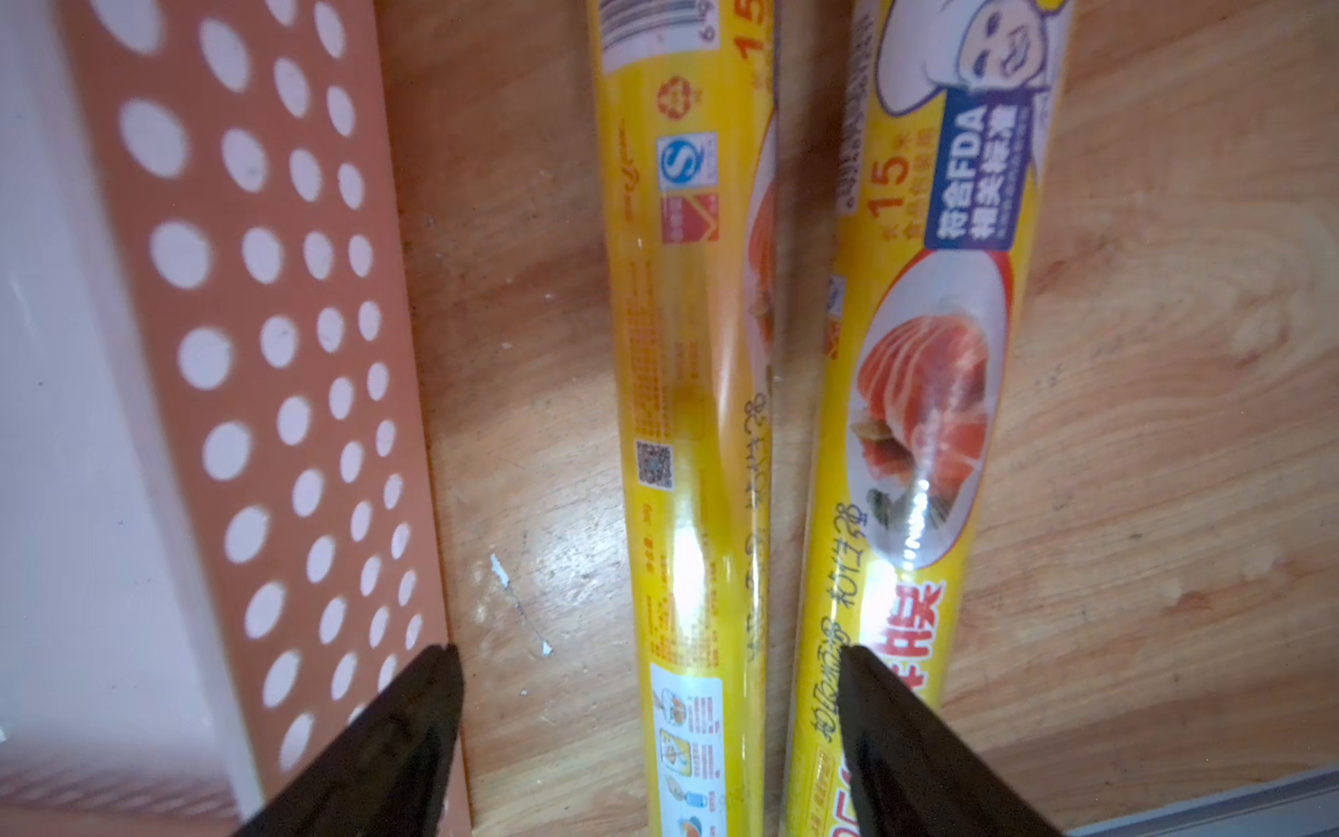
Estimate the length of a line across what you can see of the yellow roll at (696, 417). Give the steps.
Actual size ~ 3.6 cm
Edges: (619, 418), (769, 417)
Size in the image = sqrt((769 - 619)**2 + (418 - 417)**2) = 150 px
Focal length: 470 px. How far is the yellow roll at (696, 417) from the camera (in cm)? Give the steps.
Distance = focal length * actual size / size in the image = 470 * 3.6 / 150 = 11.3 cm
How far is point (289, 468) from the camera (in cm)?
9.8
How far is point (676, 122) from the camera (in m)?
0.092
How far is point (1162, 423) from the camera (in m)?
0.142
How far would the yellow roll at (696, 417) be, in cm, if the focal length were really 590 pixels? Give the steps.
Distance = focal length * actual size / size in the image = 590 * 3.6 / 150 = 14.2 cm
